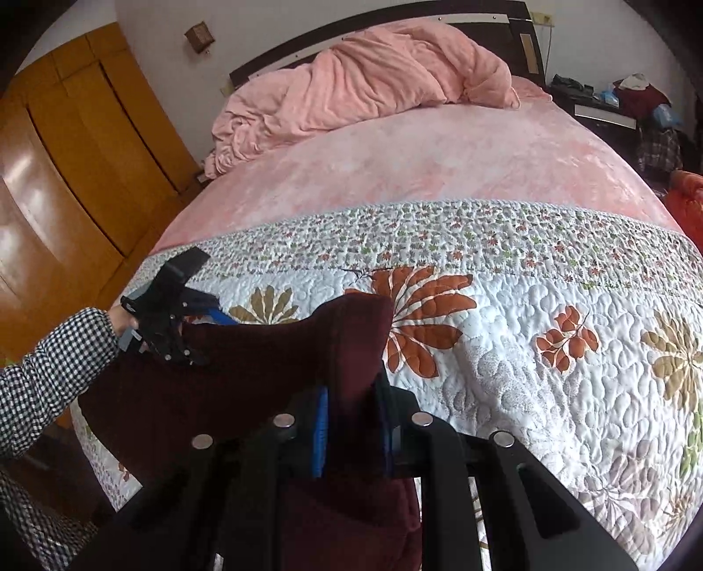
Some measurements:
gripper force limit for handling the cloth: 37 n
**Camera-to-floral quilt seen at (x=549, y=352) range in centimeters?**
About 21.2 cm from the camera.

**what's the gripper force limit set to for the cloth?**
37 n

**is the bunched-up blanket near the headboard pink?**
yes, the bunched-up blanket by the headboard is pink.

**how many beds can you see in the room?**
there is one bed in the room.

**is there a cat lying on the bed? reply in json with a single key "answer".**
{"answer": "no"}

